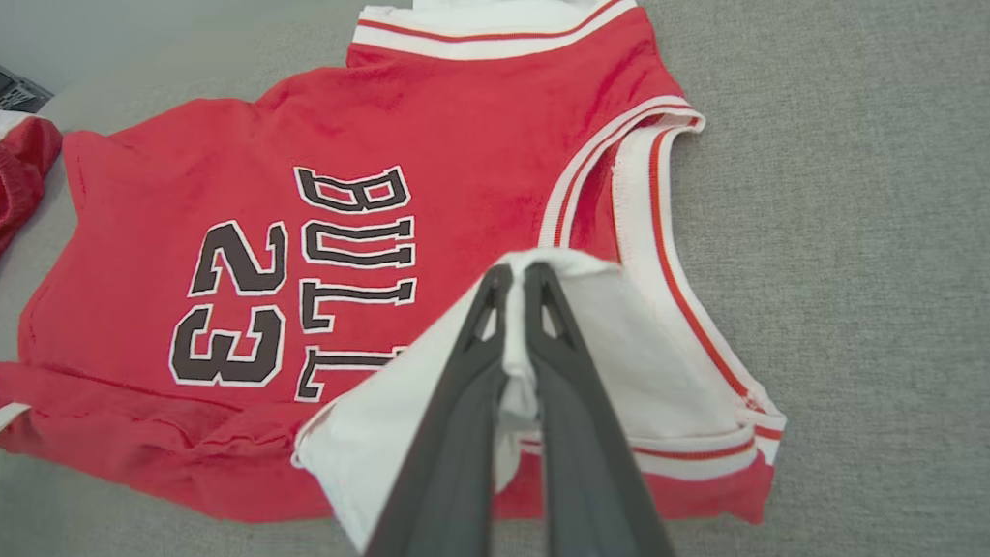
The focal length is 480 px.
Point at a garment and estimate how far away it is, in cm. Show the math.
Position in the image: (301, 214)
Endpoints: (30, 406), (678, 86)
Size in pixels = √((678 - 30)² + (406 - 86)²) = 723 px
Actual size ≈ 37.6 cm
Depth = focal length × actual size / size in pixels = 480 × 37.6 / 723 = 25.0 cm
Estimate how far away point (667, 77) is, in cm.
22.8
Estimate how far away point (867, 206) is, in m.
0.185
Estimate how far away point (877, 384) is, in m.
0.162
